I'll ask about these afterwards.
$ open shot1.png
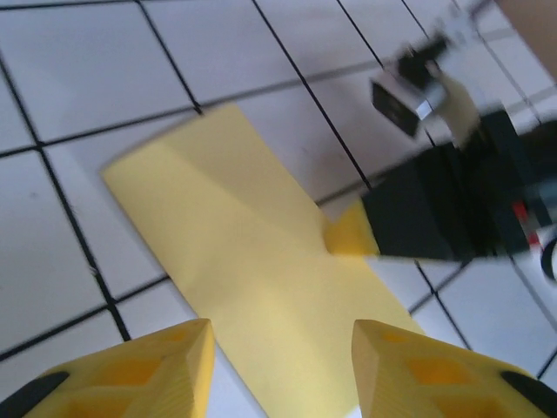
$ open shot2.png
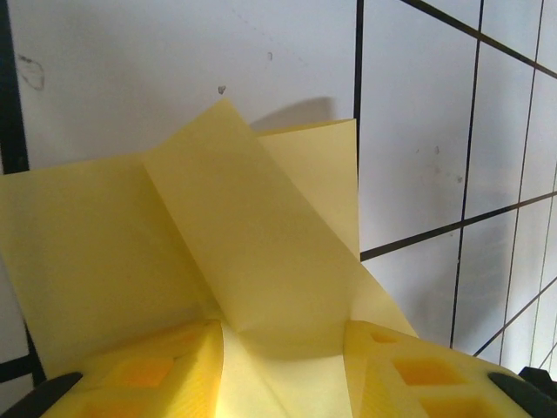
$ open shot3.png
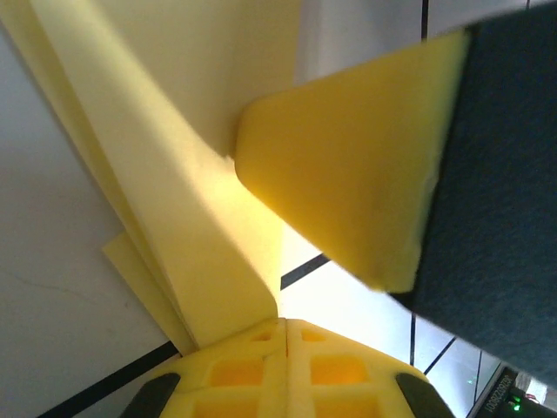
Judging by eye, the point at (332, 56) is 87 millimeters from the camera.
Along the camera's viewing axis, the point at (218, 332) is 79 millimeters out.
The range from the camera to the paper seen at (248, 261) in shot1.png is 216 millimeters.
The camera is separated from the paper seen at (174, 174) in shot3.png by 66 millimeters.
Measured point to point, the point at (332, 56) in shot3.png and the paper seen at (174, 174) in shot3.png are 51 millimeters apart.
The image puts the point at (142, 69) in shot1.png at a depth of 238 millimeters.
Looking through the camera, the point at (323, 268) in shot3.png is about 102 millimeters away.
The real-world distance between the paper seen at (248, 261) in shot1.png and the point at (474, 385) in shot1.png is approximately 164 millimeters.
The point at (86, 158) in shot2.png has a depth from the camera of 70 millimeters.
